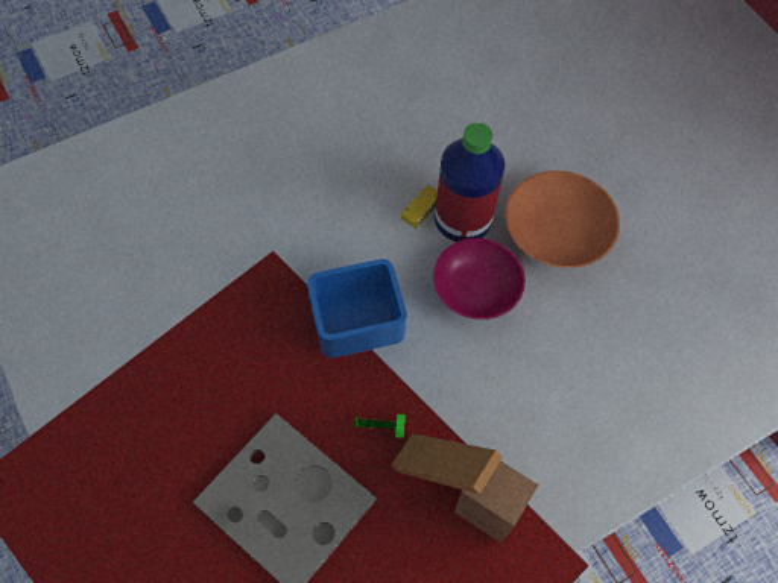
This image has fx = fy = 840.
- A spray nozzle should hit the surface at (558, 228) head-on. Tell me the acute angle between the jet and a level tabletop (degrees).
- 90°.
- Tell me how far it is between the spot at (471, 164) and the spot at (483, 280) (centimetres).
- 15 cm.
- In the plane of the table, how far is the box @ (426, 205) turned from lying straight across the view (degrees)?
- 53°.
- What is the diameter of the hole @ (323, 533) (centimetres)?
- 2 cm.
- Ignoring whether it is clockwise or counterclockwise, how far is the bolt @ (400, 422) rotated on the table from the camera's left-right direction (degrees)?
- 5°.
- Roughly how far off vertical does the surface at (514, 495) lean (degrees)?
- 90°.
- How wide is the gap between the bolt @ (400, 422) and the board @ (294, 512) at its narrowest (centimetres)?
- 4 cm.
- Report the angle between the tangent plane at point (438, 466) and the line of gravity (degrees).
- 39°.
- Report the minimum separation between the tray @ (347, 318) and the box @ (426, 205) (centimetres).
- 8 cm.
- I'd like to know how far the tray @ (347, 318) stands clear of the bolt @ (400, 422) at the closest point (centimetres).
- 8 cm.
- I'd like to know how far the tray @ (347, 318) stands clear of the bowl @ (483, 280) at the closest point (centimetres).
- 4 cm.
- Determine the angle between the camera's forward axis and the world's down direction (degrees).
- 27°.
